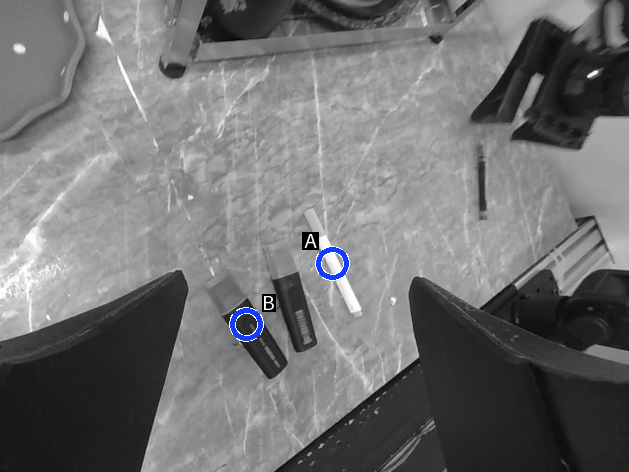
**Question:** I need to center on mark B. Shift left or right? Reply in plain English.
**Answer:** Pretty sure it's left.

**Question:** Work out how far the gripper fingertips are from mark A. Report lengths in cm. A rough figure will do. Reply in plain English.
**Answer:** approx 25 centimeters

